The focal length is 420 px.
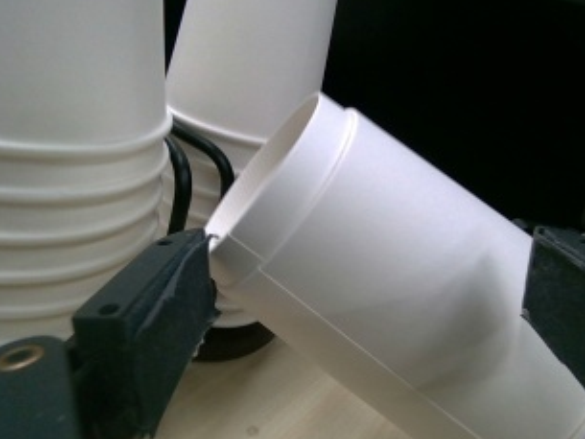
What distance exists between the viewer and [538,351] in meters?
0.090

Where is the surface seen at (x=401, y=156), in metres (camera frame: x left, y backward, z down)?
(-0.032, -0.120, -0.019)

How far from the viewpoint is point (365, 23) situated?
44.13 inches

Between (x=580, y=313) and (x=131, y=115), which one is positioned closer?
(x=580, y=313)

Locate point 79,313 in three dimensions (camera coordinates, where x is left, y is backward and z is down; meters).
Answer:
(0.032, -0.066, 0.014)

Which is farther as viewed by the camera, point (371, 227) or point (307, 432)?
point (307, 432)

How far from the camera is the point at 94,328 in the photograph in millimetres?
65

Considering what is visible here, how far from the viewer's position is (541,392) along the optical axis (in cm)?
8.9

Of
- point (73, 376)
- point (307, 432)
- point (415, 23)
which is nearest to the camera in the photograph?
point (73, 376)

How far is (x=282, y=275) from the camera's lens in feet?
0.367

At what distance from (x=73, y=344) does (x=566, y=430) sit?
10.4cm

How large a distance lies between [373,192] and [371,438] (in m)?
0.176

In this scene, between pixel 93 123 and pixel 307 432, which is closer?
pixel 93 123

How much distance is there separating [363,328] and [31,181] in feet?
0.335

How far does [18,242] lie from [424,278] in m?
0.117

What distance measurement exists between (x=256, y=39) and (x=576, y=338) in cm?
17.2

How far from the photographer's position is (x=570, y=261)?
0.231 feet

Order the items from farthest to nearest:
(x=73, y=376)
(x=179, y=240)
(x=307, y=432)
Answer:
(x=307, y=432)
(x=179, y=240)
(x=73, y=376)

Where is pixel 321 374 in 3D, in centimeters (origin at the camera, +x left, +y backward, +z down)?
(-1.8, -25.9, 9.7)

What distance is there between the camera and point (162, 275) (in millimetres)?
80

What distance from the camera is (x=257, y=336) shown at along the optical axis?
263 mm

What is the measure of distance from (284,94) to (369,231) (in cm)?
11.6

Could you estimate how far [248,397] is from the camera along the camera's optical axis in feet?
0.765
